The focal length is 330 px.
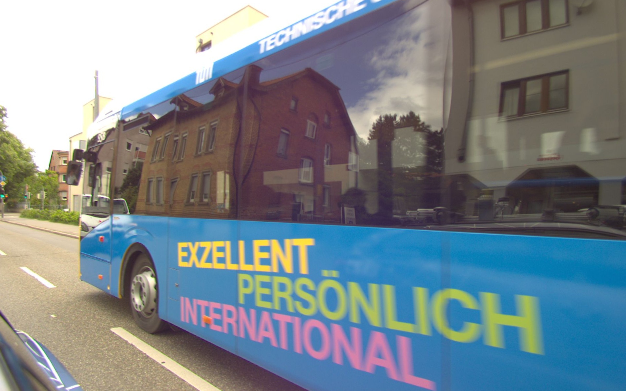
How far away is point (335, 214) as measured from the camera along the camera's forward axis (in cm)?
406

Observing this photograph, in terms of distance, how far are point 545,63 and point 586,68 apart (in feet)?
3.76

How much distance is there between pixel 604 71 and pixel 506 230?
1.63 m

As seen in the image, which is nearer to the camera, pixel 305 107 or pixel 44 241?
pixel 305 107

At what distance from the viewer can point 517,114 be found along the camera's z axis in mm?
3549

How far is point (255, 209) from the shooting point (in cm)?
335

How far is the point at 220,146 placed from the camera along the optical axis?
3.14 metres

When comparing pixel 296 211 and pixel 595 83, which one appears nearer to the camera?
pixel 595 83

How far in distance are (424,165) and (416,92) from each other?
114 centimetres

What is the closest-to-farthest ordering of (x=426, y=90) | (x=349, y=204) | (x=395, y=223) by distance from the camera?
1. (x=349, y=204)
2. (x=426, y=90)
3. (x=395, y=223)

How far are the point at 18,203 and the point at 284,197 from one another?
70.8 meters

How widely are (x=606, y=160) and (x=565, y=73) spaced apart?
880 mm

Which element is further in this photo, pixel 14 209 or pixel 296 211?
pixel 14 209

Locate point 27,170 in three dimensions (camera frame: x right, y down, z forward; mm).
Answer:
(-62236, -5266, 70431)

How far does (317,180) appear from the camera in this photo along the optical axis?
213cm

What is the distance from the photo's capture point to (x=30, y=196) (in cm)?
4585

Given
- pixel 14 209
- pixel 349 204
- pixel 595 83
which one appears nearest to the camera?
pixel 349 204

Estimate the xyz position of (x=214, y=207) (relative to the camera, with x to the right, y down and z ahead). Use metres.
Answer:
(-0.95, 0.11, 3.15)

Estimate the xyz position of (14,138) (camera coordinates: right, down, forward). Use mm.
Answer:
(-50005, -9279, 54034)

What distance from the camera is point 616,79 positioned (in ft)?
9.29

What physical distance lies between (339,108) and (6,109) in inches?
2891

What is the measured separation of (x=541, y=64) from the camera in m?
2.10

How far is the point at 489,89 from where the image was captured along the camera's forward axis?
3277 millimetres
